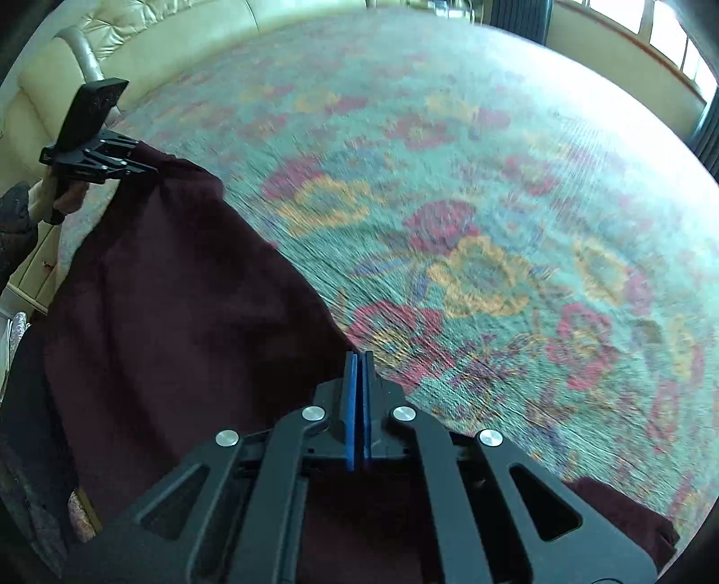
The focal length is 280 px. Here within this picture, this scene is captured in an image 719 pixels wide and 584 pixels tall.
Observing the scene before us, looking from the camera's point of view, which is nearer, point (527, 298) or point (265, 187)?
point (527, 298)

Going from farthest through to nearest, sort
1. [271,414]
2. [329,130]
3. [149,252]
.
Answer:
[329,130] → [149,252] → [271,414]

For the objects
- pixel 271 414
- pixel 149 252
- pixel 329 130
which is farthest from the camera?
pixel 329 130

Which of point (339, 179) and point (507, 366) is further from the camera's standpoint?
point (339, 179)

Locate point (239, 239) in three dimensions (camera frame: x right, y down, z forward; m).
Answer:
(-0.104, -0.047, 0.226)

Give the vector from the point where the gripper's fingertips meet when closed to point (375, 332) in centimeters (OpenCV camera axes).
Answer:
(1.1, -1.0, 5.7)

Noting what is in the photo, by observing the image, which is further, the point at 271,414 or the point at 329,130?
the point at 329,130

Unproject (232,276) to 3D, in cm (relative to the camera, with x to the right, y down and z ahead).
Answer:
(-10.3, -1.4, 21.2)

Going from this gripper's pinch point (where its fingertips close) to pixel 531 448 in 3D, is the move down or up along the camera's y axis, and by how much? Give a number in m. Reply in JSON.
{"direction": "down", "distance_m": 0.069}

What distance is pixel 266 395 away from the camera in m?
0.171

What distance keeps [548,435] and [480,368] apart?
75 millimetres

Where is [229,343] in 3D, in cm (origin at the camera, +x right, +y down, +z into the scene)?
(-9.5, 3.7, 18.7)

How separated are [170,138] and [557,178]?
615mm

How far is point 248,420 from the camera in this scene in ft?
0.537

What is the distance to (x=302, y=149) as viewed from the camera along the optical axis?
11.10 inches

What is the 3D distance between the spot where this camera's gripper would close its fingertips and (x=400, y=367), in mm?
54

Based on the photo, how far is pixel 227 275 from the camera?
0.696 ft

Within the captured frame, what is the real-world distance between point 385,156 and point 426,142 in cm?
5.4

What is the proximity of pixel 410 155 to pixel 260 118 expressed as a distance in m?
0.242

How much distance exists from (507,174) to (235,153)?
1.067 ft

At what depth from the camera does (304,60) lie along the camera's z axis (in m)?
0.453

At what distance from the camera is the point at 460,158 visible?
255 millimetres

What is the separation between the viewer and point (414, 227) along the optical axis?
22.0 cm

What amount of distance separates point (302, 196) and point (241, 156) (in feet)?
0.424

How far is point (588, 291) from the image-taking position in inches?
7.08

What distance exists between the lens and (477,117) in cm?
29.3

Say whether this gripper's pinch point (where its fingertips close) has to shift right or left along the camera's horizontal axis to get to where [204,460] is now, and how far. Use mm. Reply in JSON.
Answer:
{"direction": "left", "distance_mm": 41}
